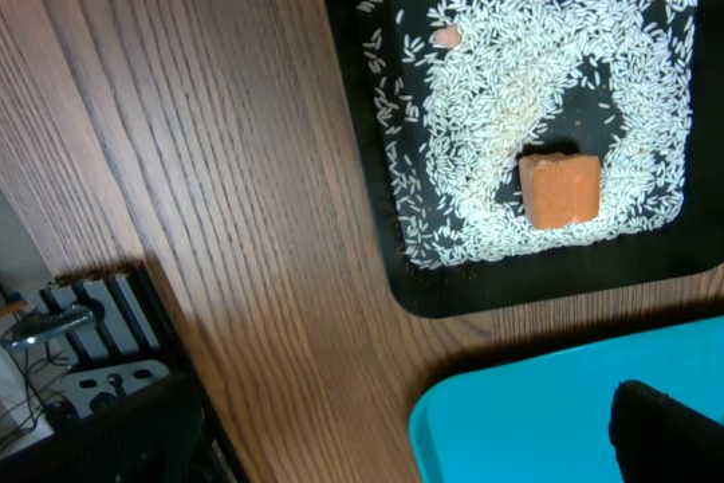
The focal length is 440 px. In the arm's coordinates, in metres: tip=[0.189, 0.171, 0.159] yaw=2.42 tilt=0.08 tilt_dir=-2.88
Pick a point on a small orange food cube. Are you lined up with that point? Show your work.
Small orange food cube: pixel (561, 179)
Going straight down, the gripper lands at: (393, 192)
Gap right in the picture ≈ 0.086 m
Gap up in the picture ≈ 0.013 m
Picture right, in the arm's axes = (cos(yaw), sin(yaw)) = (cos(2.42), sin(2.42)) = (-0.751, 0.661)
Picture up, in the arm's axes = (-sin(yaw), cos(yaw)) = (-0.661, -0.751)
Move = gap right · picture right + gap up · picture up = 0.086 · (-0.751, 0.661) + 0.013 · (-0.661, -0.751) = (-0.073, 0.047) m
Target = tip + move = (0.189, 0.171) + (-0.073, 0.047) = (0.116, 0.218) m
Length of the move = √((-0.073)² + 0.047²) = 0.087 m
Lined up (within 0.02 m)? 0.087 ≥ 0.02, so no
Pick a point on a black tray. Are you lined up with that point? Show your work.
Black tray: pixel (677, 250)
Going straight down, the gripper lands at: (393, 192)
Gap right in the picture ≈ 0.172 m
Gap up in the picture ≈ -0.036 m
Picture right, in the arm's axes = (cos(yaw), sin(yaw)) = (cos(2.42), sin(2.42)) = (-0.751, 0.661)
Picture up, in the arm's axes = (-sin(yaw), cos(yaw)) = (-0.661, -0.751)
Move = gap right · picture right + gap up · picture up = 0.172 · (-0.751, 0.661) + (-0.036) · (-0.661, -0.751) = (-0.105, 0.141) m
Target = tip + move = (0.189, 0.171) + (-0.105, 0.141) = (0.084, 0.312) m
Length of the move = √((-0.105)² + 0.141²) = 0.176 m
Lined up (within 0.02 m)? 0.176 ≥ 0.02, so no
